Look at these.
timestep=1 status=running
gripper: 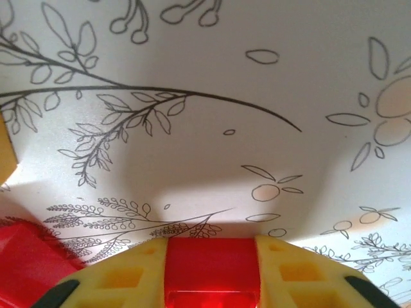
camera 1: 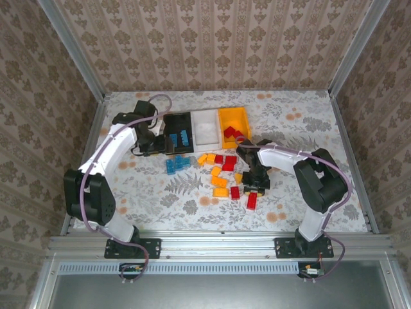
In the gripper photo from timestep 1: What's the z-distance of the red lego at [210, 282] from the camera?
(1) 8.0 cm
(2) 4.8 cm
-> 1
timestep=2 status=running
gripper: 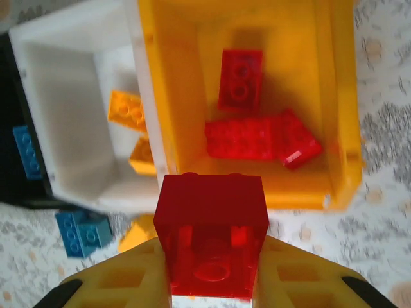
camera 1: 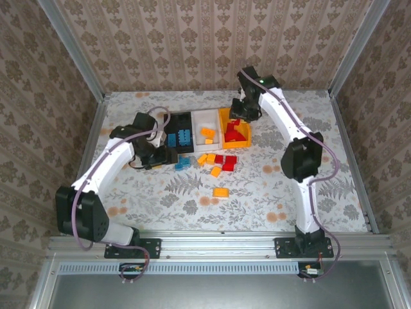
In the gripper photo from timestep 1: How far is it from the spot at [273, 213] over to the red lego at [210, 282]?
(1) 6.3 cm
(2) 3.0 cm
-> 2
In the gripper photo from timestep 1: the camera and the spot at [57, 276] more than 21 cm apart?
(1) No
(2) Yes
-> 1
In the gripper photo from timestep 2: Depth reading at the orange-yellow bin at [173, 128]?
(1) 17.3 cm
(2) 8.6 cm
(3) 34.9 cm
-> 1
